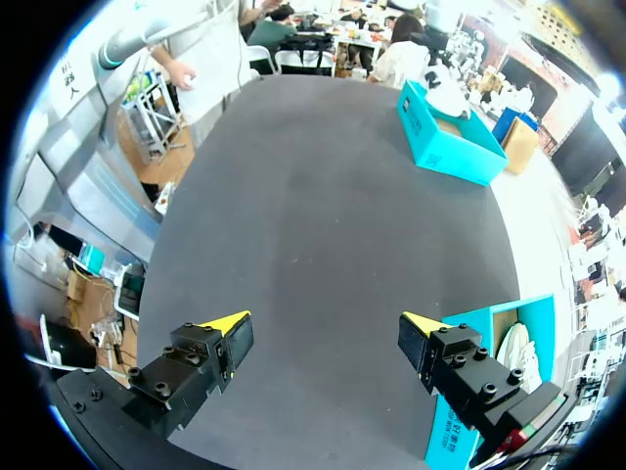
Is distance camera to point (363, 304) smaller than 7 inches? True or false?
false
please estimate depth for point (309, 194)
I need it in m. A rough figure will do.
0.44
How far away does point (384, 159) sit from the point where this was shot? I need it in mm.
519
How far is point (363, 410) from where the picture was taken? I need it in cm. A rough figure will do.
27
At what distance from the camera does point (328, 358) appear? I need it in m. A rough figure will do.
0.31
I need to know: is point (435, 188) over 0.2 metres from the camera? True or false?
true
